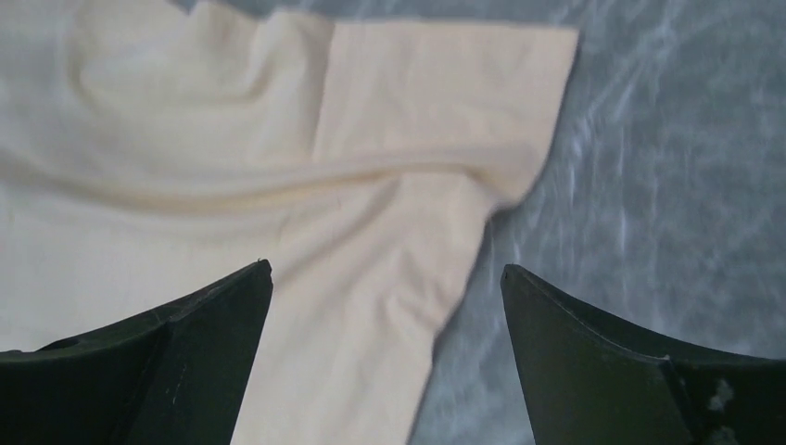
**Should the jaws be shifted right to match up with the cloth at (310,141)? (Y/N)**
N

